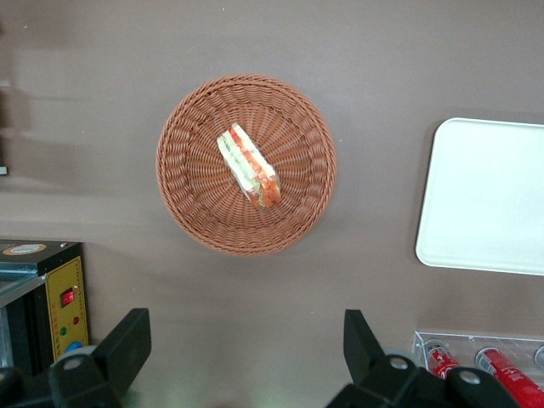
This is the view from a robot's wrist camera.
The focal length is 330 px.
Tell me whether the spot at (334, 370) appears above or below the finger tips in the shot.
below
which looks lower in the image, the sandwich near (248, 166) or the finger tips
the finger tips
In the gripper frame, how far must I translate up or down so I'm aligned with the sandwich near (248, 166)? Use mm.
up by 60 mm
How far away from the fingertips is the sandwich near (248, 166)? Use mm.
335 mm
